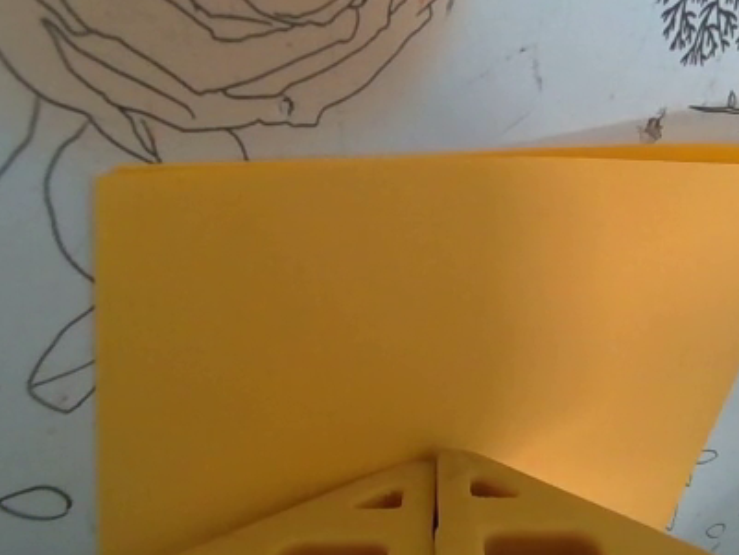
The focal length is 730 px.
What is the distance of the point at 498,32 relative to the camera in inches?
2.65

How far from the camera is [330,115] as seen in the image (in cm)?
6.2

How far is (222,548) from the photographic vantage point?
7.1 cm

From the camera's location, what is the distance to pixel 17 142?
51 mm

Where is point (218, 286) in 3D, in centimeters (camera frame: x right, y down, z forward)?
(-1.3, 0.1, 6.4)

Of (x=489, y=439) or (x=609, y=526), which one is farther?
(x=489, y=439)

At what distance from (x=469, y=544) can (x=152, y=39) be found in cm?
5.2

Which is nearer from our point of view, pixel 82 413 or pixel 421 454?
pixel 82 413

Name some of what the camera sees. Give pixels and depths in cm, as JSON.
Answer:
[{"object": "orange-yellow paper", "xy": [446, 316], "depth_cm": 8.0}]

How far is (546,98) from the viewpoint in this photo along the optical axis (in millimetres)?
75

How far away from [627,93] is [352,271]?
0.128 ft

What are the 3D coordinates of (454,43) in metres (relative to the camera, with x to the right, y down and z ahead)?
(0.008, -0.022, 0.065)

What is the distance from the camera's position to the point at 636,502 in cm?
12.7

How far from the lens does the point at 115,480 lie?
6.9cm

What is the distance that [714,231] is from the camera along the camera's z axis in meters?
0.10

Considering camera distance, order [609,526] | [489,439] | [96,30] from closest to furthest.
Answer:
[96,30] → [609,526] → [489,439]
